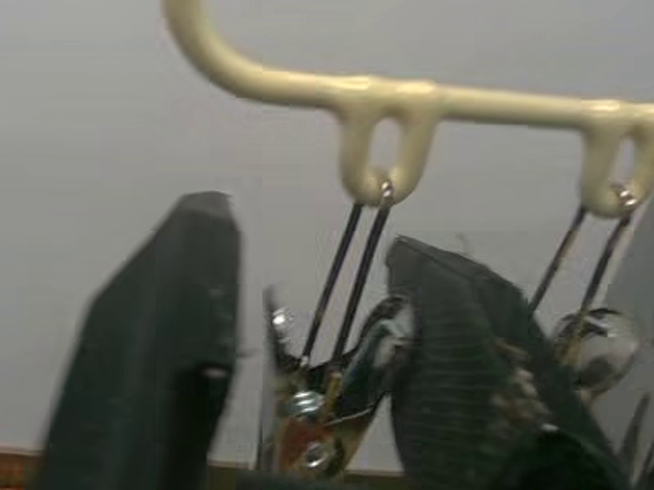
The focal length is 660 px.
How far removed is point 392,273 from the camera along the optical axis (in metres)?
0.099

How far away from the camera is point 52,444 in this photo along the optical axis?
2.25 inches

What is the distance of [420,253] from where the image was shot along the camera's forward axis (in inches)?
3.81

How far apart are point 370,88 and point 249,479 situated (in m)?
0.065

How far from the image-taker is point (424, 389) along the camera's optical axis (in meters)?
0.082

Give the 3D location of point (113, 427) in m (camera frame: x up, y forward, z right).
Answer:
(-0.016, 0.058, -0.019)

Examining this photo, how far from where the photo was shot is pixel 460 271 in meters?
0.090

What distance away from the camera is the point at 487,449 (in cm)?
7.0

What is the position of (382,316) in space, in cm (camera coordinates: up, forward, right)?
(-1.0, 9.6, 0.8)

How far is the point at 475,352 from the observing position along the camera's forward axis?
0.077m

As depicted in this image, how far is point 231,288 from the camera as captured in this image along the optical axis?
75 mm

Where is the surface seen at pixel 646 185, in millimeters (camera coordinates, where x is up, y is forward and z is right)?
(15, 164, 77)

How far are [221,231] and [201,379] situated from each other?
2.2 cm

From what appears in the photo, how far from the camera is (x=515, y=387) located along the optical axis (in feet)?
0.238
